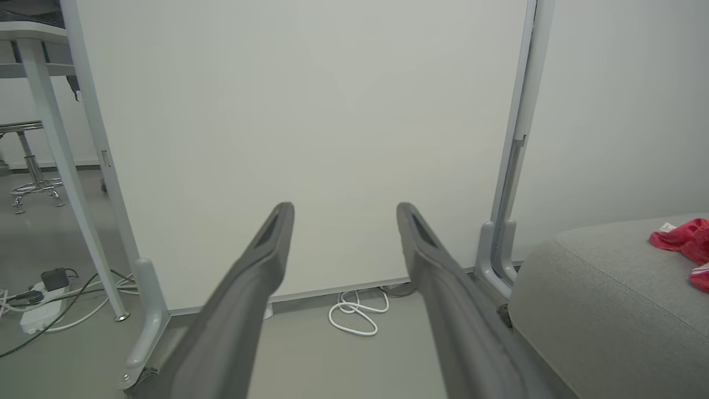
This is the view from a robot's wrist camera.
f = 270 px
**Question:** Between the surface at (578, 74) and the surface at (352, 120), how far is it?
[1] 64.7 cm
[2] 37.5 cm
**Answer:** 1

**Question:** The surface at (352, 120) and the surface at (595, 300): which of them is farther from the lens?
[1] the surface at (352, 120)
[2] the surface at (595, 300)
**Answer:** 1

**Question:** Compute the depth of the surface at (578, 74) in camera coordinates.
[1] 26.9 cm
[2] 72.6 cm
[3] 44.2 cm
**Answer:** 2

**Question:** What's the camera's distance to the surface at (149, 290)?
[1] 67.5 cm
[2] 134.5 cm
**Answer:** 1

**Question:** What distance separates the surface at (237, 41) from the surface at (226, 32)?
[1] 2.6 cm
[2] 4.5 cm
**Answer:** 1

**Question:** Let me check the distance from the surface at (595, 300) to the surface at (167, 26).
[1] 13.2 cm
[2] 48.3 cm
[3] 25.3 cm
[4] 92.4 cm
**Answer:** 4

